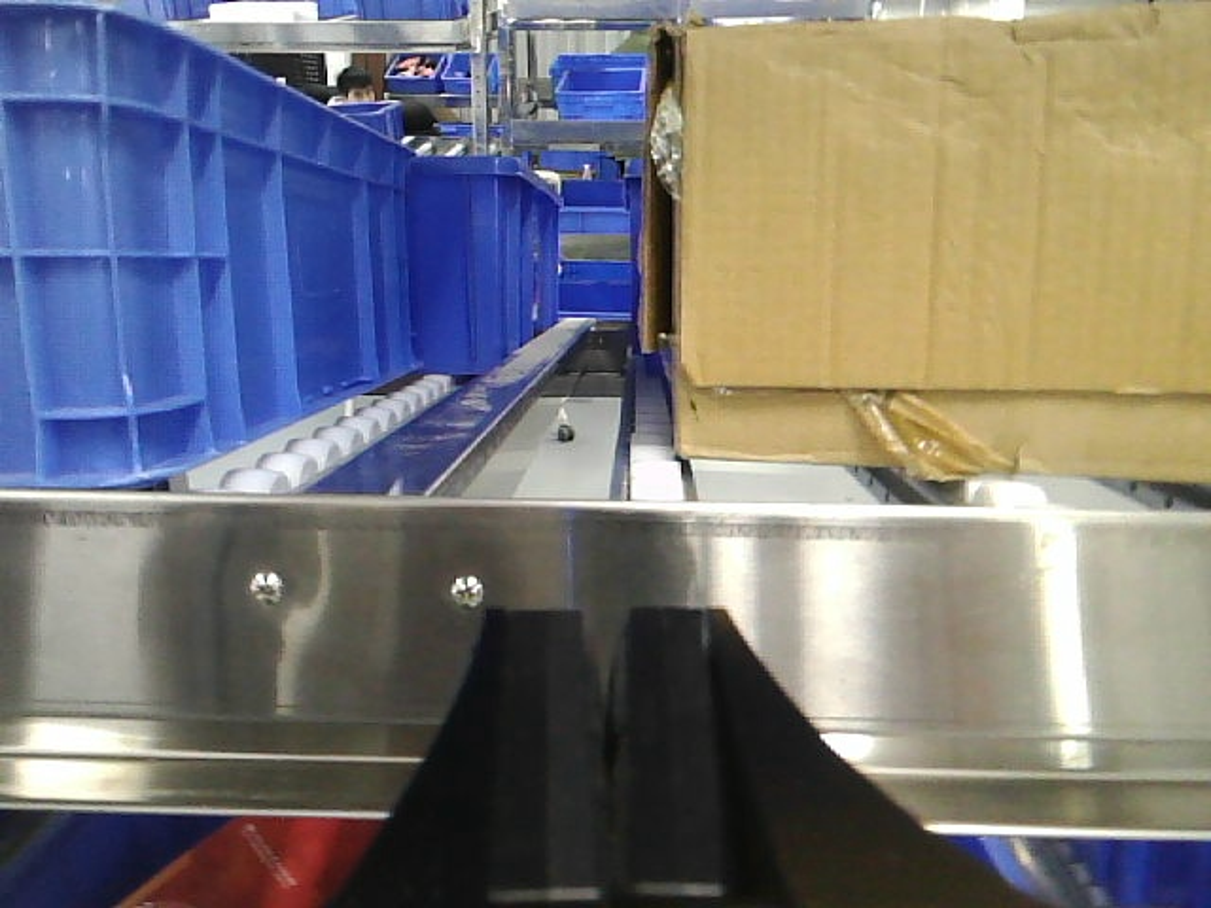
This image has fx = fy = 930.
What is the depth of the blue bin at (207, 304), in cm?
35.4
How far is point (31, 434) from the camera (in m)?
0.323
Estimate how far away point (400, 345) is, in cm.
67.2
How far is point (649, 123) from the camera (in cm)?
41.7
